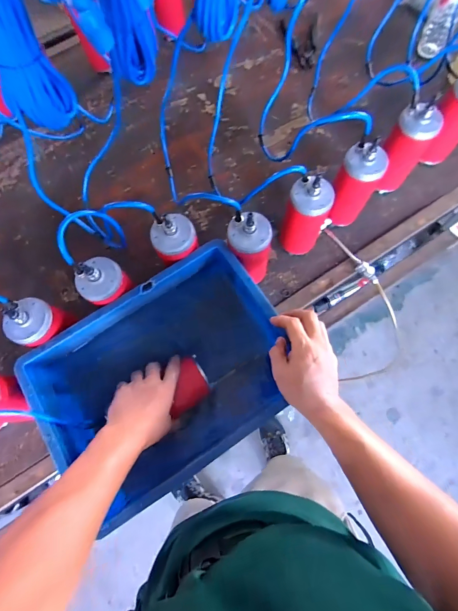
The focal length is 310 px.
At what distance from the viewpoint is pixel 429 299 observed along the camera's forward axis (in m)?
1.358

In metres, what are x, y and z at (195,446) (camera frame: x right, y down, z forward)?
(-0.059, 0.246, 0.546)

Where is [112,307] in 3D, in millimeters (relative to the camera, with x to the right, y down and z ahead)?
(-197, 4, 528)

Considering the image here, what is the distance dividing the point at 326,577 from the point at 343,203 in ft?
2.006

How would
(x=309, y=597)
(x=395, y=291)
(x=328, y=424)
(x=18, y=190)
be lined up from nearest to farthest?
(x=309, y=597)
(x=328, y=424)
(x=18, y=190)
(x=395, y=291)

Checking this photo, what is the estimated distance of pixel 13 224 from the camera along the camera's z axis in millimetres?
753

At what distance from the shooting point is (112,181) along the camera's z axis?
77.8 cm

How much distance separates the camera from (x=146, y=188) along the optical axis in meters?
0.760

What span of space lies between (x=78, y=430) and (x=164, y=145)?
0.552 meters

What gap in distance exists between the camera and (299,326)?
0.443m

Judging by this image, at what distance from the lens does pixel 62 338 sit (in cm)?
51.5

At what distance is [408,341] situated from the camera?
1.384 metres

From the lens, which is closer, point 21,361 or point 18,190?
point 21,361

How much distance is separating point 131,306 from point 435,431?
4.506 ft

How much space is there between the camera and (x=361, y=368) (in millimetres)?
1385

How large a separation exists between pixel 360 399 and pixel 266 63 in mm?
1224

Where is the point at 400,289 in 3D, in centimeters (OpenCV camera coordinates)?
(79.6, -7.6, 144.9)

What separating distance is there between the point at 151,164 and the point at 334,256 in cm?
49.5

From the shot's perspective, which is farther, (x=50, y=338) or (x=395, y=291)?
(x=395, y=291)

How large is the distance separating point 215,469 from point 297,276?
98.1 cm

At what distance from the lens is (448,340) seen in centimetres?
131.4

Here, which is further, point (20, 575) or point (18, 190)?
point (18, 190)

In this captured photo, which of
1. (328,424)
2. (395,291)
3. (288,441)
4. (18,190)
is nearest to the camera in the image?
(328,424)
